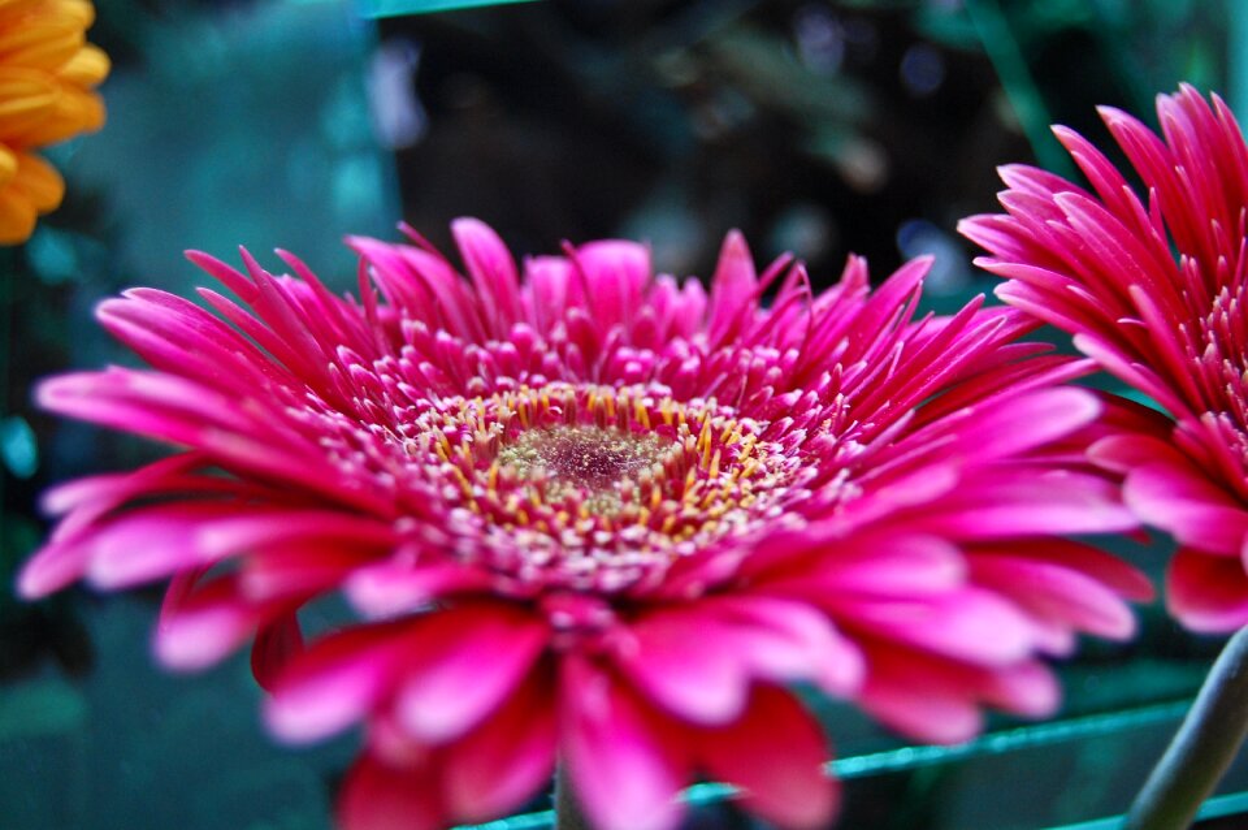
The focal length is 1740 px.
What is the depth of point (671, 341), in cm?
20.7
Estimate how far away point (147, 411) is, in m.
0.14
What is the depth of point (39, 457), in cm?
23.4
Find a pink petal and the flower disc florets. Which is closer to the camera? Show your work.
Pink petal: at (211, 536), depth ~ 12.3 cm
Flower disc florets: at (597, 480), depth ~ 18.6 cm
Depths: 12.3 < 18.6
Closer to the camera: pink petal
